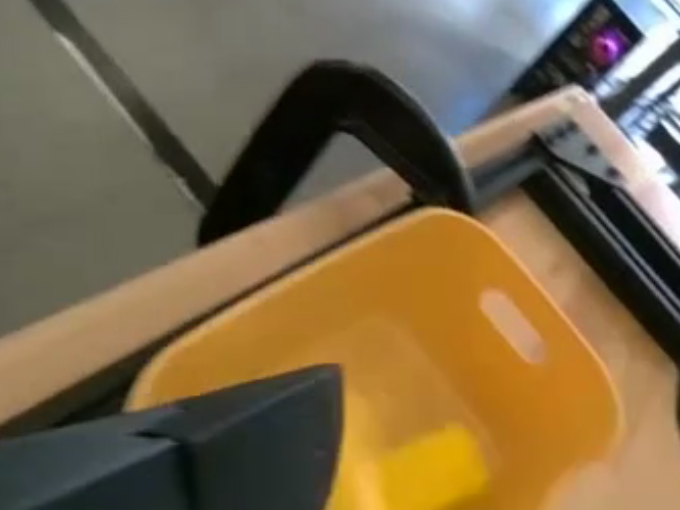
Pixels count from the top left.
Looking at this photo, what's the depth of point (197, 374)?
Options: 17 centimeters | 32 centimeters
Answer:
17 centimeters
Distance of point (111, 92) from the lens?
Options: 208 centimeters | 146 centimeters
Answer:
146 centimeters
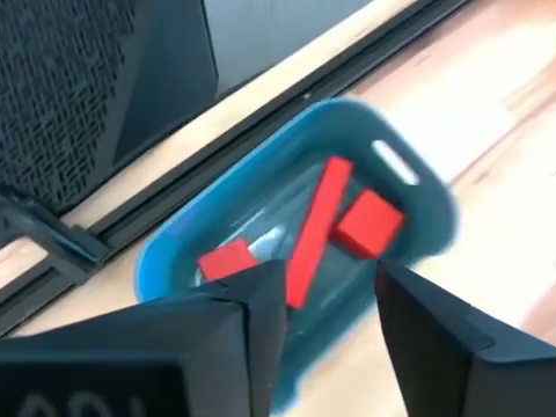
Looking at this photo, what's the depth of point (521, 33)?
Options: 14 centimeters | 29 centimeters | 20 centimeters
Answer:
29 centimeters
Distance of point (264, 204) from the lens?
Options: 14 centimeters | 9 centimeters | 24 centimeters
Answer:
24 centimeters
